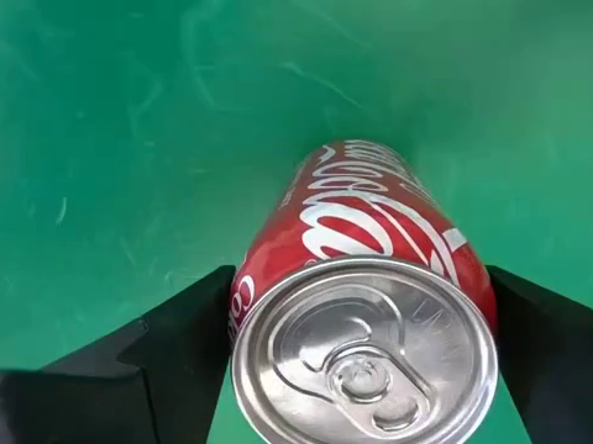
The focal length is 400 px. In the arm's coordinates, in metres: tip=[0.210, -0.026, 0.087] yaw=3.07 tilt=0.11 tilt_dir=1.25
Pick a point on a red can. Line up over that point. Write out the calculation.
Red can: pixel (362, 307)
Going straight down, the gripper lands at: (370, 290)
Gap right in the image: about -0.004 m
Gap up in the image: about 0.014 m (measured in the arm's xy plane; from this camera angle, the point appears below the landing spot)
Image right, in the arm's axes = (cos(yaw), sin(yaw)) = (cos(3.07), sin(3.07)) = (-0.997, 0.072)
Image up, in the arm's axes = (-sin(yaw), cos(yaw)) = (-0.072, -0.997)
Move = gap right * image right + gap up * image up = -0.004 * (-0.997, 0.072) + 0.014 * (-0.072, -0.997) = (0.003, -0.014) m
Goal = tip + move = (0.210, -0.026) + (0.003, -0.014) = (0.213, -0.040) m
Length of the move = sqrt(0.003^2 + (-0.014)^2) = 0.014 m
Lined up already (within 0.02 m)? 0.014 < 0.02, so yes
